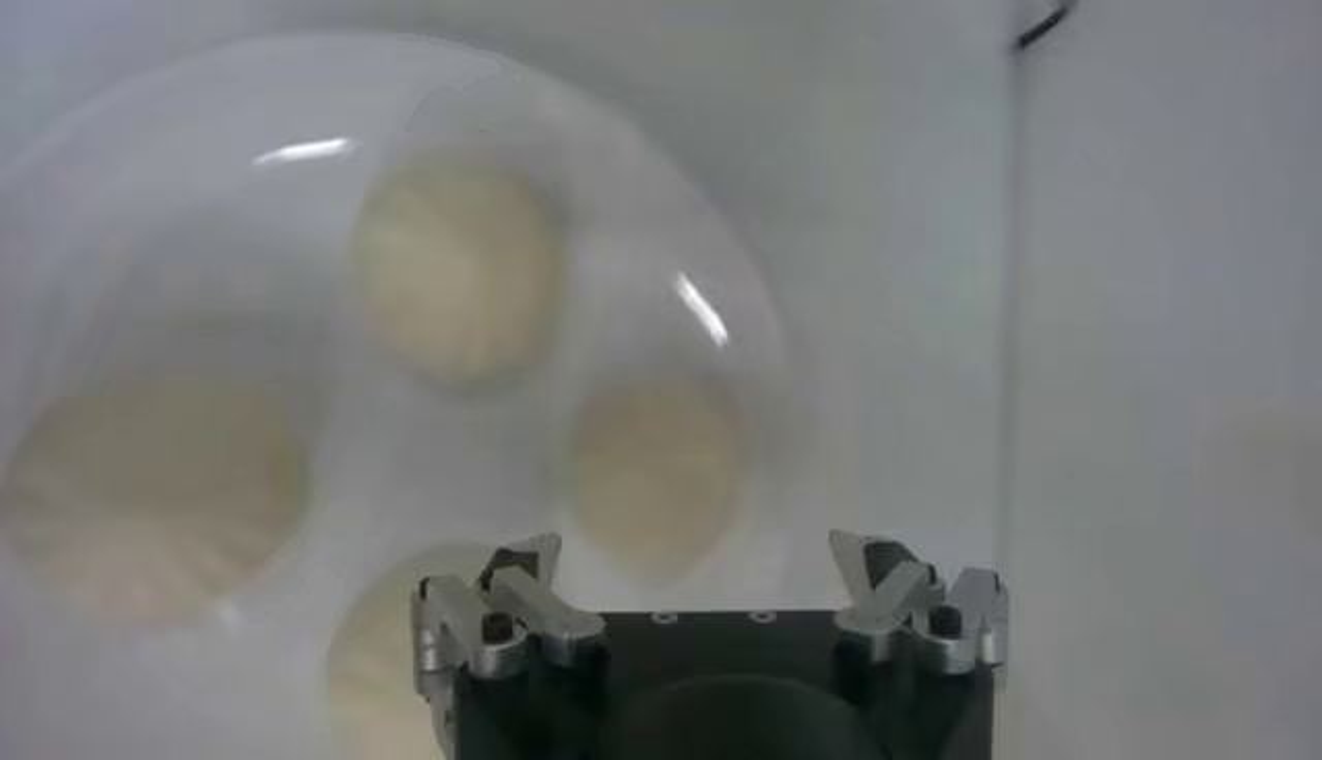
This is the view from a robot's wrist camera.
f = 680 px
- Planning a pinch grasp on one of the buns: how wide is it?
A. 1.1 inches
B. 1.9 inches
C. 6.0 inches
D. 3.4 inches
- D
